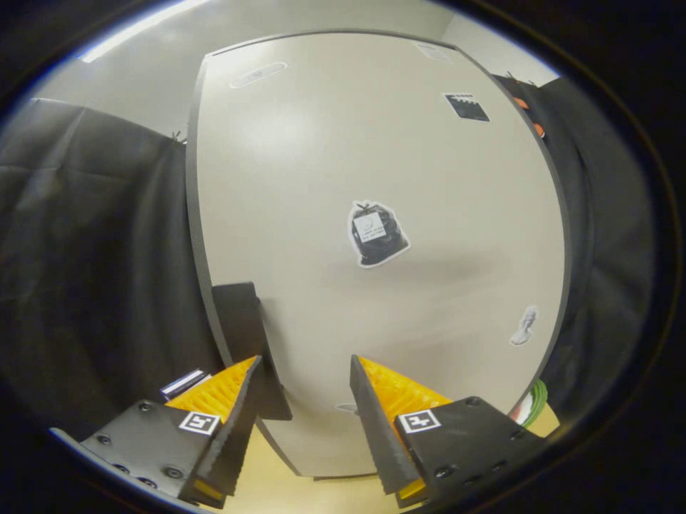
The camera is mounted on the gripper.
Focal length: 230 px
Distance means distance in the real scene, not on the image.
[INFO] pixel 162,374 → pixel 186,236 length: 23.1 inches.
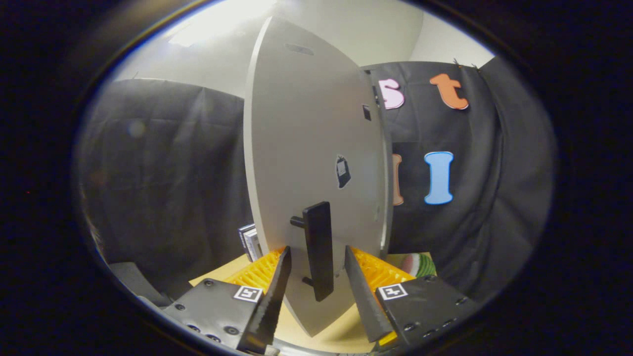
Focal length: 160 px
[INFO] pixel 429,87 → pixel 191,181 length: 56.0 inches.
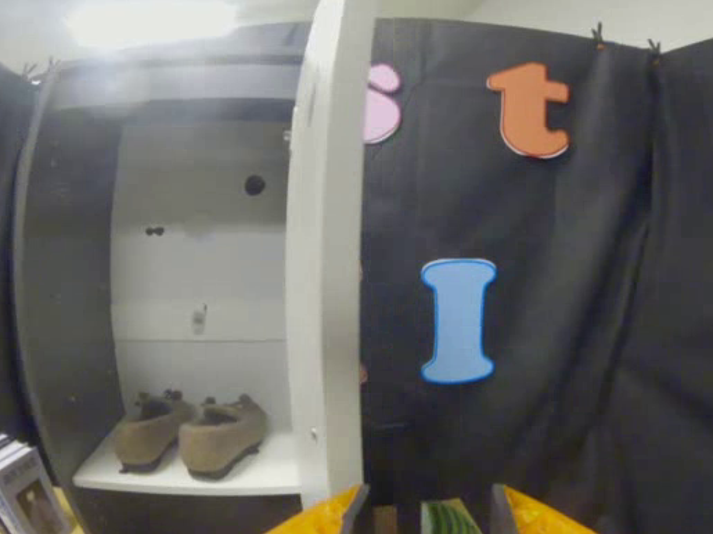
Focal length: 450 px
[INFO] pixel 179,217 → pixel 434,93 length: 22.6 inches.
